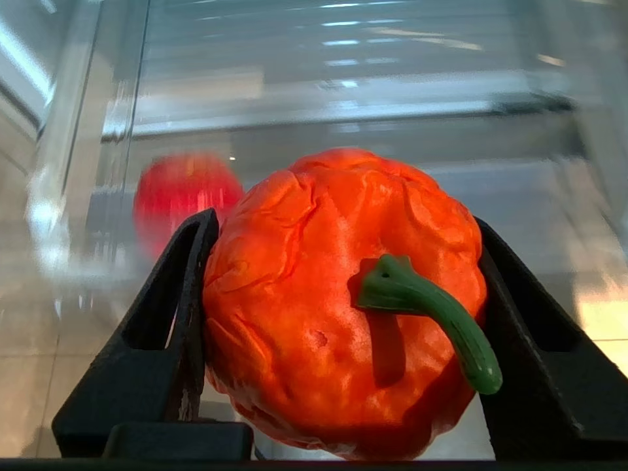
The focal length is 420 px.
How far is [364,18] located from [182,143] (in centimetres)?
22.1

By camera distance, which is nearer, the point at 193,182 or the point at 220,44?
the point at 193,182

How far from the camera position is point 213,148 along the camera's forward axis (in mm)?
439

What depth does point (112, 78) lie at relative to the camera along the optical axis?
405mm

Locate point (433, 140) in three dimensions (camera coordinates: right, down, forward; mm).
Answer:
(120, -96, 433)

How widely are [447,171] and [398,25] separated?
148 millimetres

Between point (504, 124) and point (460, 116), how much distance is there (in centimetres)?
4.4

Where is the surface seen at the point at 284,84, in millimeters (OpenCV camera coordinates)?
(-30, -147, 411)

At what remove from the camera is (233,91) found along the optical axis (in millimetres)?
411

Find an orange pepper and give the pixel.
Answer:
(337,300)

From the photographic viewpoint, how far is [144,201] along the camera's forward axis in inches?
11.13

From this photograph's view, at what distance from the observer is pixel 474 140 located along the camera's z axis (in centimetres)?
43.2

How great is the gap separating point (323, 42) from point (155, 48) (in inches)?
6.38

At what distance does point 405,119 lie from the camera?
443 mm

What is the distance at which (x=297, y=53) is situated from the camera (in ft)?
1.34

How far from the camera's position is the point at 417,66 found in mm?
408
